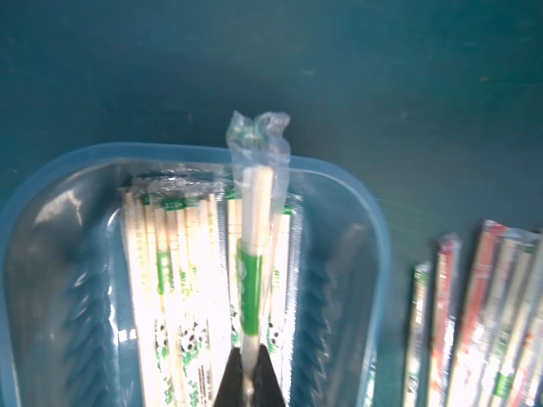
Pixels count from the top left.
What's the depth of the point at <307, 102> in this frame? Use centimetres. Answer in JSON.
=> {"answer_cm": 15.9}
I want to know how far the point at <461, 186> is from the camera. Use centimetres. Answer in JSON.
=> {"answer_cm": 21.0}
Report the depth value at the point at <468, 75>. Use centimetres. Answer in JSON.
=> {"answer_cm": 19.3}
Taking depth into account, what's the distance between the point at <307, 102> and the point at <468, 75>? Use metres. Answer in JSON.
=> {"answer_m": 0.132}
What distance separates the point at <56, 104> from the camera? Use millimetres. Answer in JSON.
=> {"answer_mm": 116}
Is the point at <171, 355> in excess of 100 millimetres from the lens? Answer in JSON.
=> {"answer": true}
